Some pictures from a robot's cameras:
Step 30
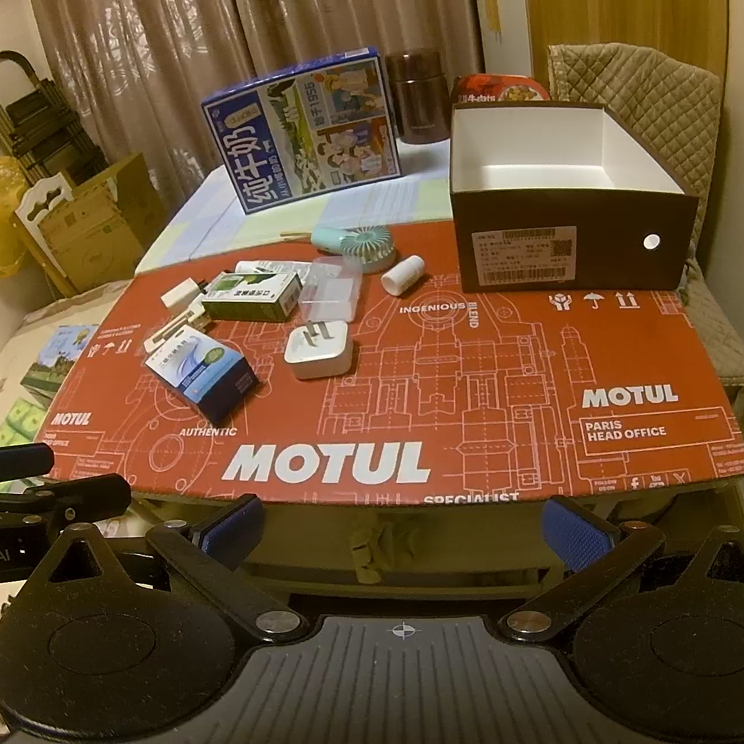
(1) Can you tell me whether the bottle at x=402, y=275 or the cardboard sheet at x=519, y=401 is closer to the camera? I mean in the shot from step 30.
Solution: cardboard sheet
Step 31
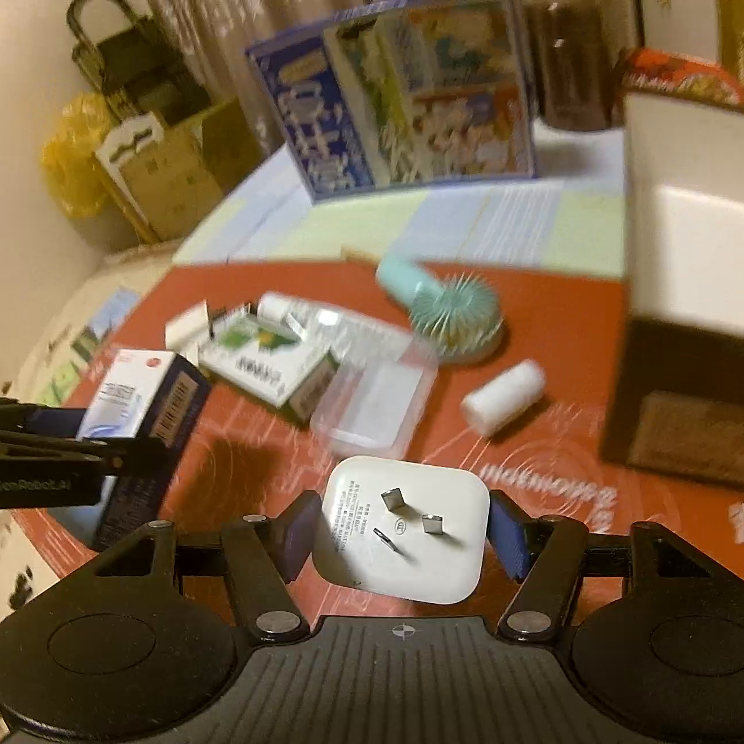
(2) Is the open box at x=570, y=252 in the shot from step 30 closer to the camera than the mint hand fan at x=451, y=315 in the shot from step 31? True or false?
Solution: false
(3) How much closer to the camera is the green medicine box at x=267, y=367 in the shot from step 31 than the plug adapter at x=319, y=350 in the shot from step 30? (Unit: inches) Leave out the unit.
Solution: 3.3
